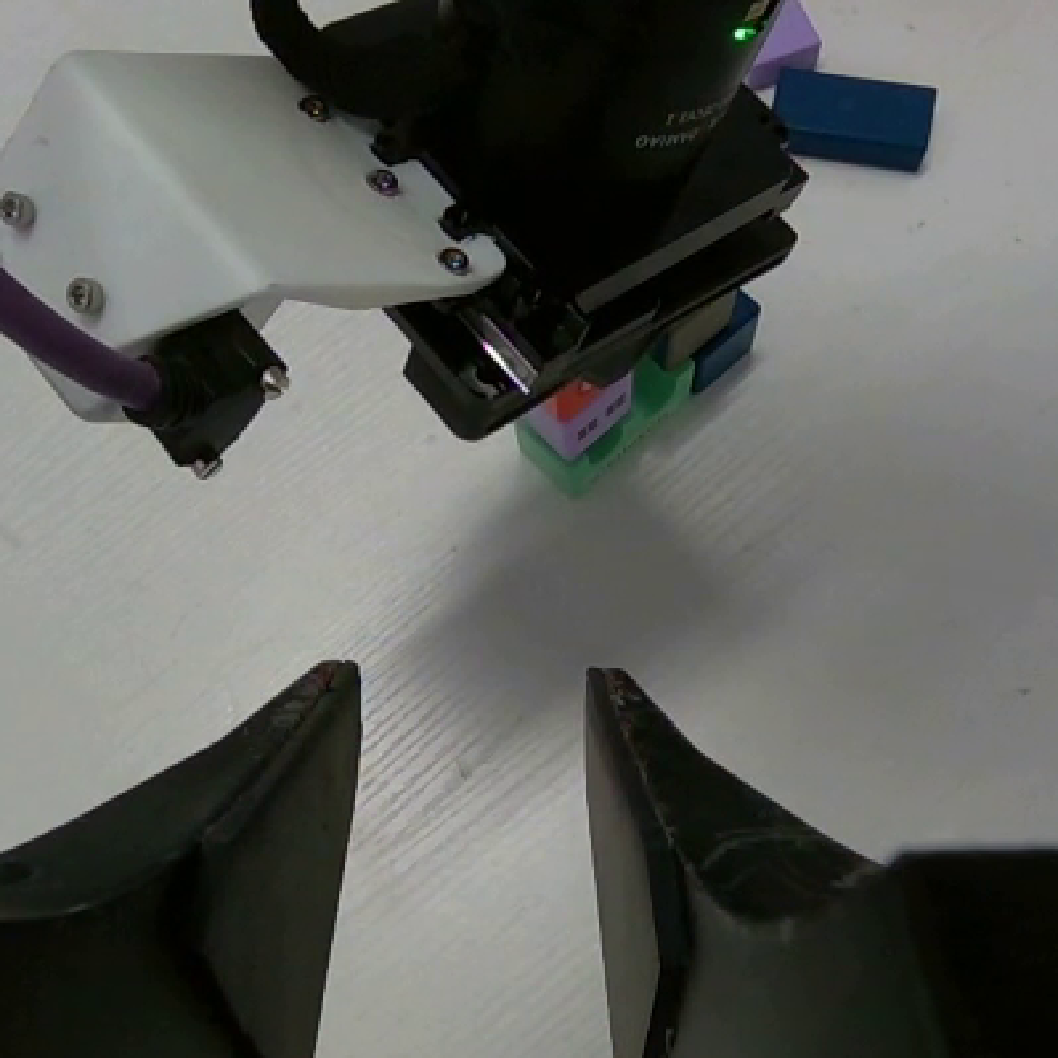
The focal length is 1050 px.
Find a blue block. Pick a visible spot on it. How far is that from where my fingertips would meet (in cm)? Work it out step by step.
Where the fingertips would meet: at (467, 689), depth: about 14.9 cm
Blue block: at (839, 117), depth: about 39.3 cm
Forward = object depth - fingertip depth = 39.3 - 14.9 = 24.4 cm
Right of the fingertips: about 13.2 cm
Down from the fingertips: about -18.9 cm
Distance = sqrt(forward^2 + right^2 + down^2) = sqrt(24.4^2 + 13.2^2 + (-18.9)^2) = 33.6 cm
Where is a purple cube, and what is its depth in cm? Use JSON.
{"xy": [574, 436], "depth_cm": 33.1}
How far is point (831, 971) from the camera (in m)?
0.04
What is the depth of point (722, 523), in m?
0.37
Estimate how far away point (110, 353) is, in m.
0.16
